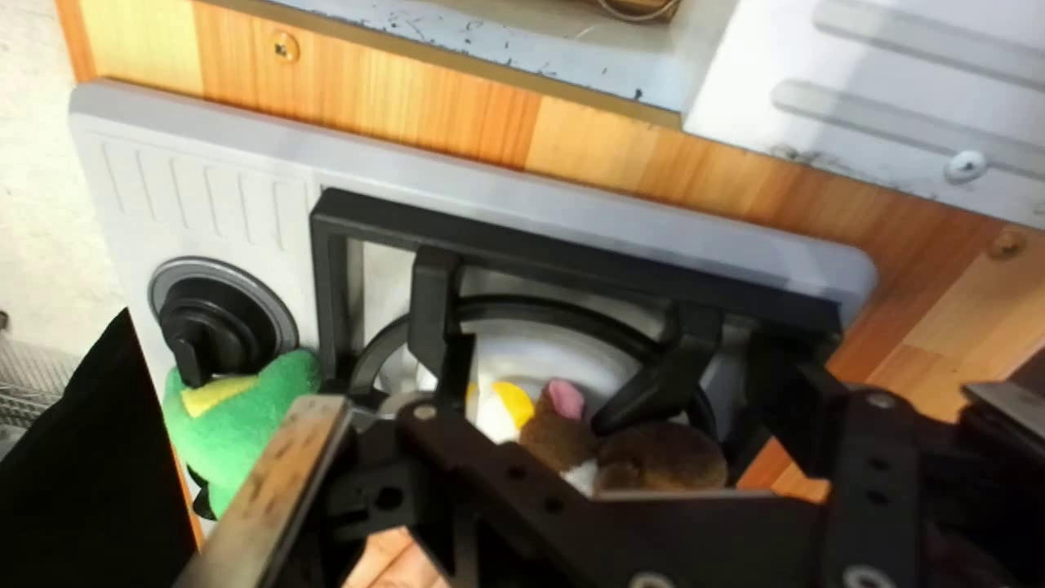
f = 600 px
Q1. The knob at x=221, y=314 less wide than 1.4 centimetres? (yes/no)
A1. No

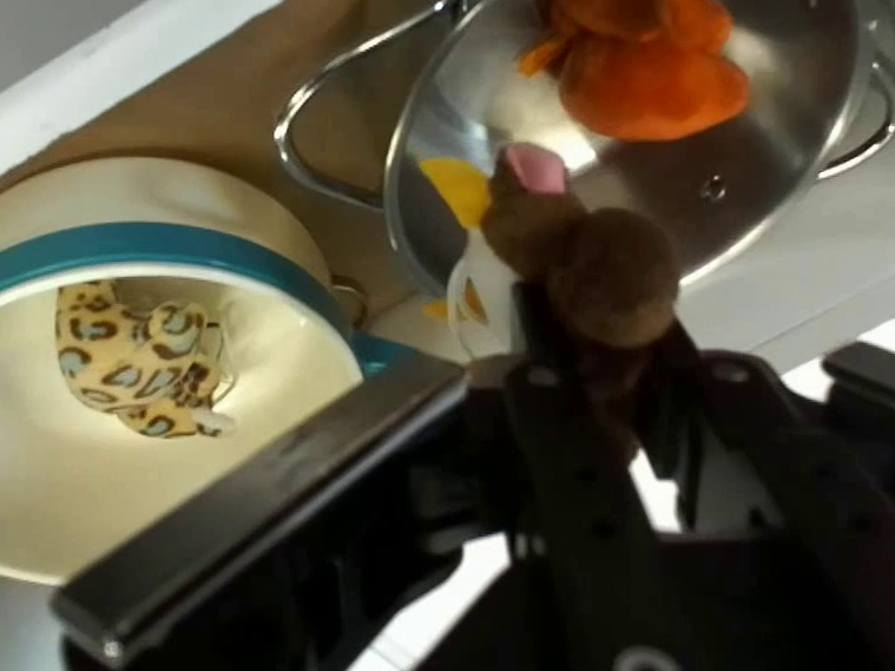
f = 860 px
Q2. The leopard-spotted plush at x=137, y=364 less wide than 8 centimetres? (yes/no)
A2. Yes

